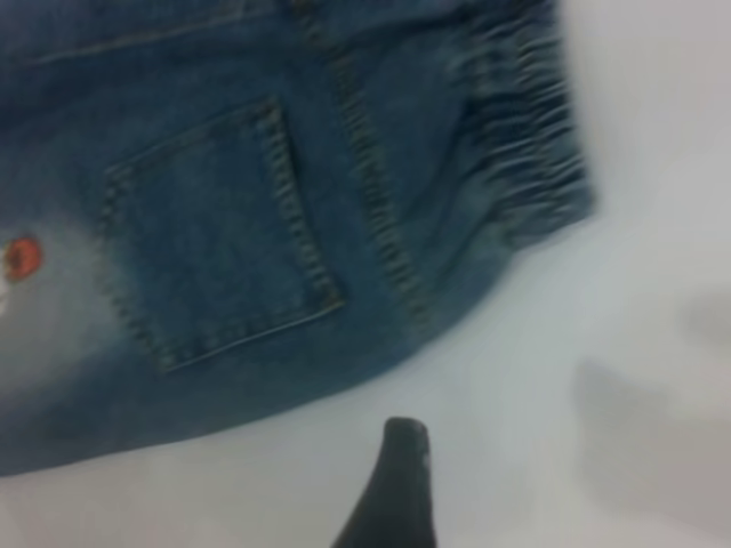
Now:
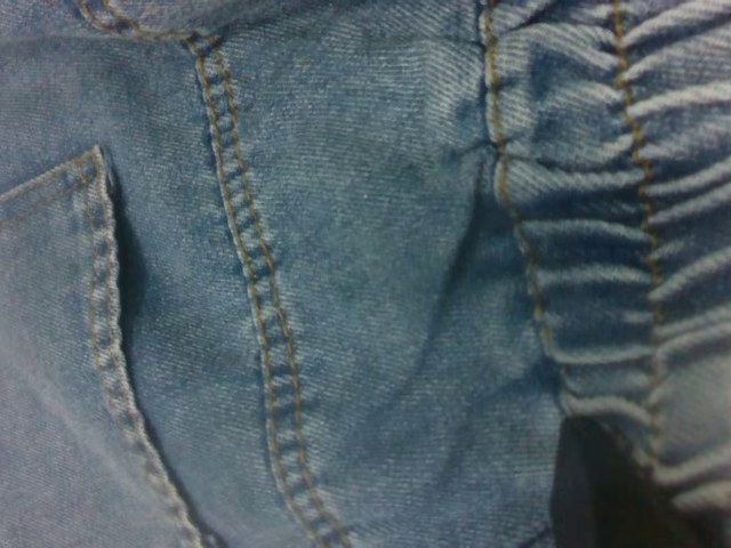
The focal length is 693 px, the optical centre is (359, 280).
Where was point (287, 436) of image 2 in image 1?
[390, 221]
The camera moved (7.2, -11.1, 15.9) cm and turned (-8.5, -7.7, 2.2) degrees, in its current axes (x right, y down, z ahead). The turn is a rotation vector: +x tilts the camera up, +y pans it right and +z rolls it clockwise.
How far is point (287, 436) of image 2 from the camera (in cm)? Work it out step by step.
Match in image 1: (390, 221)
Lens distortion: small
Corrected for the turn = (390, 221) rotated by (8.5, 7.7, -2.2) degrees = (482, 110)
Parallax in y = 110 - 436 = -326 px
Pixels from centre = 110 - 280 = -170 px
Depth = (focal length · move down - pixels from centre · move ahead) / parallax = (693 · (-11.1) - (-170) · 15.9) / (-326) = (-7692.3 - (-2703)) / (-326) = -4989.3 / (-326) = 15.3 cm
